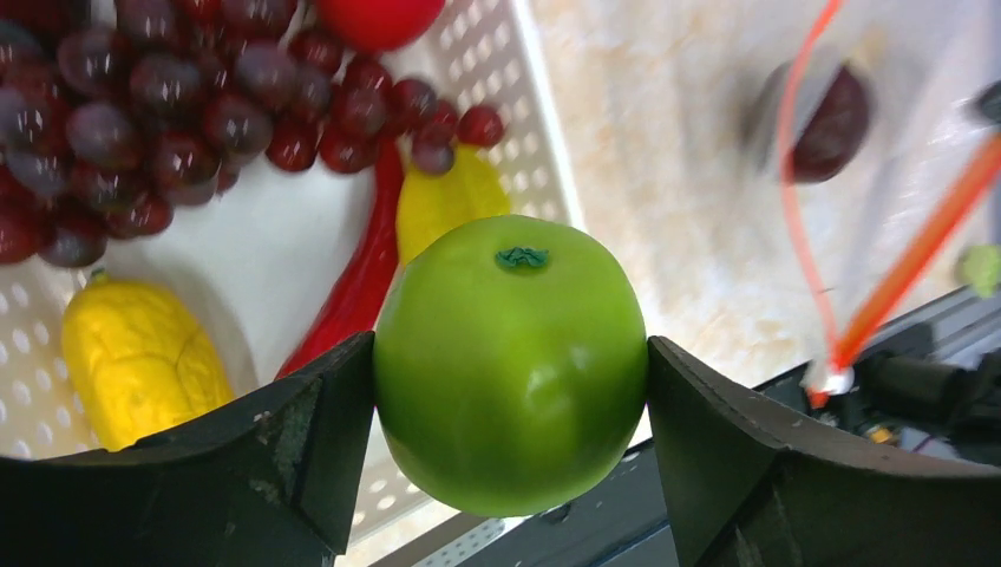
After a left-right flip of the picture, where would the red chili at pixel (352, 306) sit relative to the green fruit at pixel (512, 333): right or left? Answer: right
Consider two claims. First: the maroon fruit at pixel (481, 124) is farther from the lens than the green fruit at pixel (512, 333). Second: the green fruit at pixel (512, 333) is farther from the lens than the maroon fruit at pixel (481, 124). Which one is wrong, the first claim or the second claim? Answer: the second claim
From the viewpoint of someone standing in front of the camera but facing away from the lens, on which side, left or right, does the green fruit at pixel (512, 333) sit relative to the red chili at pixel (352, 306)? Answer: right
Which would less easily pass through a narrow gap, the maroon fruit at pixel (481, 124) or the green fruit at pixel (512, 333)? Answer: the green fruit
